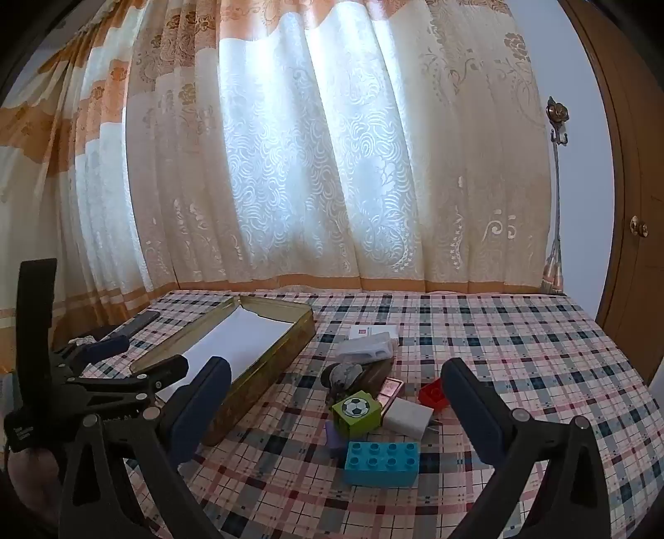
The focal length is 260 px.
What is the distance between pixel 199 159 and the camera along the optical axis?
1.775 ft

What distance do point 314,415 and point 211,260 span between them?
1.842 ft

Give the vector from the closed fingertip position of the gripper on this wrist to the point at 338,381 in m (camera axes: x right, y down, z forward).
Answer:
(0.002, 0.072, 0.147)

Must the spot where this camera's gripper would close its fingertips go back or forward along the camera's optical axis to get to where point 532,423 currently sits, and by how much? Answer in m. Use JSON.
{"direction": "back", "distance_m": 0.076}

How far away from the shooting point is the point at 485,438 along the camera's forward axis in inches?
2.41

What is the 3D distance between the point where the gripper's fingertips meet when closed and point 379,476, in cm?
14.2

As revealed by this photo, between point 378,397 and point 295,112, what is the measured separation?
543mm

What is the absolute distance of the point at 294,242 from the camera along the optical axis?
0.61m

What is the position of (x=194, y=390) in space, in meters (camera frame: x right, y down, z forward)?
(-0.049, 0.037, 0.074)

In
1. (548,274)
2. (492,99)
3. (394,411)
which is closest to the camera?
(394,411)

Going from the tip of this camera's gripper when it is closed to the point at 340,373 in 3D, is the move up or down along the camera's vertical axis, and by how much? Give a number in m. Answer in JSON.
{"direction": "down", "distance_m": 0.064}

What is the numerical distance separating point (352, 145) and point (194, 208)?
0.45 m

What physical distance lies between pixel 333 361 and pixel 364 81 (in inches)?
20.63

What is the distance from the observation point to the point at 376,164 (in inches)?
18.13

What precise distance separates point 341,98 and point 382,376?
0.51 metres

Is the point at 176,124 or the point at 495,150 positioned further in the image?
the point at 176,124

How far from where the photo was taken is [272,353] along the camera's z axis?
0.34 meters

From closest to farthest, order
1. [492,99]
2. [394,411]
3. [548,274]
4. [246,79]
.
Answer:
1. [394,411]
2. [492,99]
3. [246,79]
4. [548,274]

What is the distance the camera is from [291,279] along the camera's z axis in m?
0.66

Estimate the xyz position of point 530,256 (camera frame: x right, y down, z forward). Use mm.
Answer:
(443, -67, 451)

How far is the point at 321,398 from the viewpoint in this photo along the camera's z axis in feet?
1.01

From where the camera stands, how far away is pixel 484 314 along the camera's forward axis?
0.44m

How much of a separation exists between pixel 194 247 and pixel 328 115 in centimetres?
51.6

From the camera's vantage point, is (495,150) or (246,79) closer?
(495,150)

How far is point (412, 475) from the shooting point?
0.549ft

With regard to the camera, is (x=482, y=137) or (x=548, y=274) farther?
(x=548, y=274)

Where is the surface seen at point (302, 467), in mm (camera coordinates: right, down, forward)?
(-34, 186, 211)
